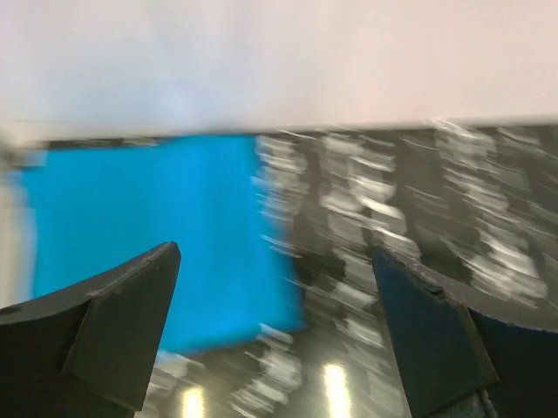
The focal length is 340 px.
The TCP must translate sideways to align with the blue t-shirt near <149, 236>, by 13 centimeters to the left.
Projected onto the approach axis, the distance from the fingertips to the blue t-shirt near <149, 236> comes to 12 centimeters.
